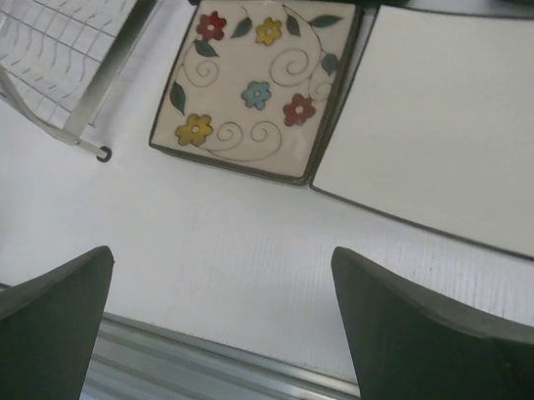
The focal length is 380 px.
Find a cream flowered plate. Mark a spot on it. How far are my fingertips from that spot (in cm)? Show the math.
Where the fingertips would meet: pixel (218, 253), depth ≈ 14.9 cm
Cream flowered plate: pixel (258, 68), depth ≈ 45.2 cm
Forward = object depth - fingertip depth = 45.2 - 14.9 = 30.3 cm
Right of the fingertips ≈ 4.4 cm
Down from the fingertips ≈ -18.3 cm
Distance = √(forward² + right² + down²) = √(30.3² + 4.4² + (-18.3)²) = 35.7 cm
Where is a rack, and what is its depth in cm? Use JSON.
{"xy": [48, 36], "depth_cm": 59.4}
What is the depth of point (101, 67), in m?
0.490
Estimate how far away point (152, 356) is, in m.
0.460
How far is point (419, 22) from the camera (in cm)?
38.5
